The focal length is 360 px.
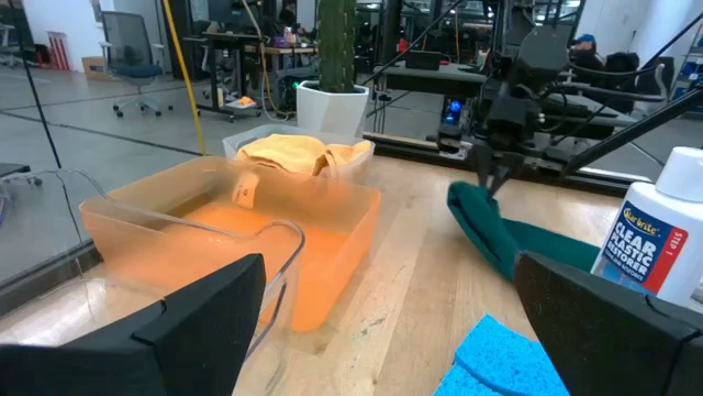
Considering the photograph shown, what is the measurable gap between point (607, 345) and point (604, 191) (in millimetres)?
733

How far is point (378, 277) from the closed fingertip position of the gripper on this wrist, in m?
0.283

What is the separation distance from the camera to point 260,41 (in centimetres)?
339.8

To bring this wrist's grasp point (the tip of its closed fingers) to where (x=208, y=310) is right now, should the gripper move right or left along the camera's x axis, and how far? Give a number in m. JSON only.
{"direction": "left", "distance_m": 0.041}

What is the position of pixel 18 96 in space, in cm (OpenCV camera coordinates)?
(-352.5, -110.4, 369.2)

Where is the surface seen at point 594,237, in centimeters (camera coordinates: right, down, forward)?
(34.7, 5.1, 50.8)

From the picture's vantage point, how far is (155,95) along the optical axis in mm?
4238

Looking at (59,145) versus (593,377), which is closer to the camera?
(593,377)

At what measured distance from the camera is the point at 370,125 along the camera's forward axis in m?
1.338

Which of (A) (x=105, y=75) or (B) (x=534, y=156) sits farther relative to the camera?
(A) (x=105, y=75)

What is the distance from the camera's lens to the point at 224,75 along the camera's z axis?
12.746ft

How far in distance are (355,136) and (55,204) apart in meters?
0.465

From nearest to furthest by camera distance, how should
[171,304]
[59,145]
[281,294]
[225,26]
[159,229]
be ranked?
[171,304] < [281,294] < [159,229] < [59,145] < [225,26]

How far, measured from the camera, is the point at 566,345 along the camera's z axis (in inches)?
3.30

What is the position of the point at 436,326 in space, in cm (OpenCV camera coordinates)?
(7.6, 11.4, 32.6)

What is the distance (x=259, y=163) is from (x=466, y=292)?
29.5 centimetres

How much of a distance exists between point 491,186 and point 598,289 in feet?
1.415

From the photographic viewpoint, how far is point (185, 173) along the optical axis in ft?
1.472

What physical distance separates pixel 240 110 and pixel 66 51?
2641 millimetres

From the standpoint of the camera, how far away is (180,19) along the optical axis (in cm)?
336.1

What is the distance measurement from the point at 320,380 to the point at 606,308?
0.782ft

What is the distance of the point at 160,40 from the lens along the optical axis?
398.4 centimetres

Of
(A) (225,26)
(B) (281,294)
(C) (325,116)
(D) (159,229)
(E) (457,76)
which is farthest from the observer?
(A) (225,26)

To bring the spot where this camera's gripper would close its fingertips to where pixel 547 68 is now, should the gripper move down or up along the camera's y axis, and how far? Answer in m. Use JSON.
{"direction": "up", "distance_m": 0.178}

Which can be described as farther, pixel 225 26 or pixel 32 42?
pixel 32 42

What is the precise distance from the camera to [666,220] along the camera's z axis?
22.6cm

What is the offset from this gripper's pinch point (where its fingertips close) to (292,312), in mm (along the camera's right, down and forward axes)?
(-61, 72, 181)
